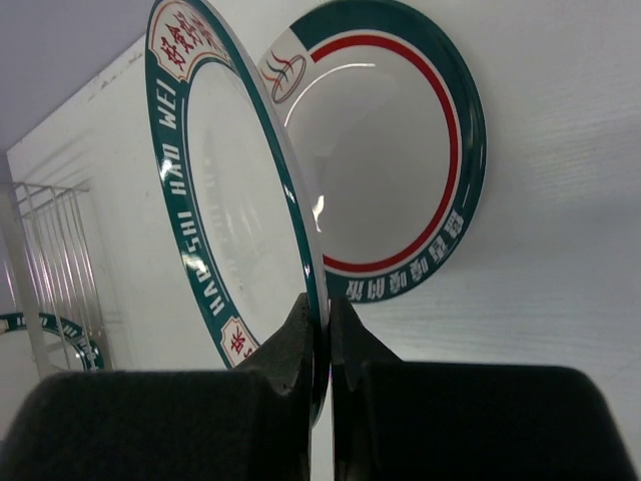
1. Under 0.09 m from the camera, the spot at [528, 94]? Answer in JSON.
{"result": false}
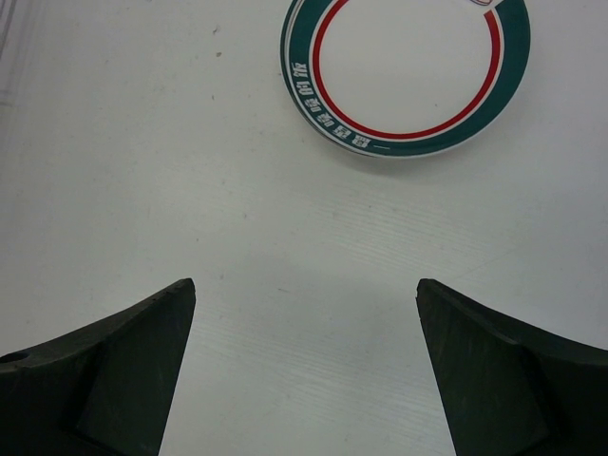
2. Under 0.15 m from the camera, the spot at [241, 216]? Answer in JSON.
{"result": false}
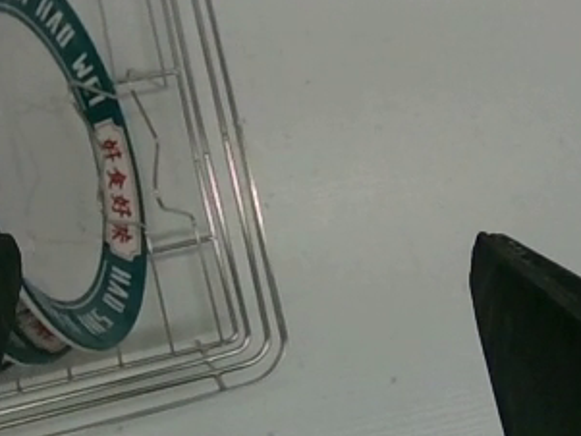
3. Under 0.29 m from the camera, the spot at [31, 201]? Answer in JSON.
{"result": false}
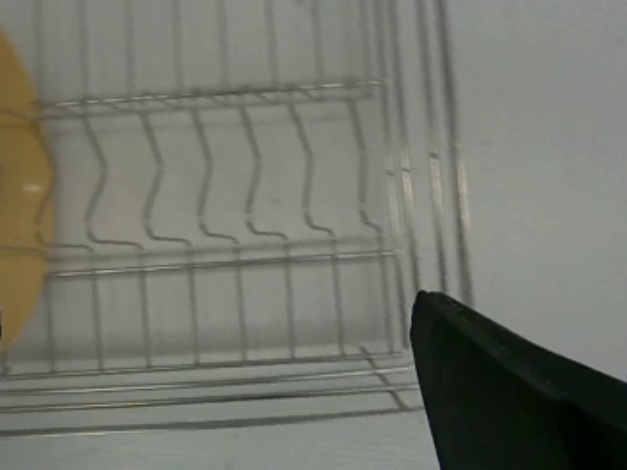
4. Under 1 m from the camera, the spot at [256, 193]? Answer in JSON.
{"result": true}
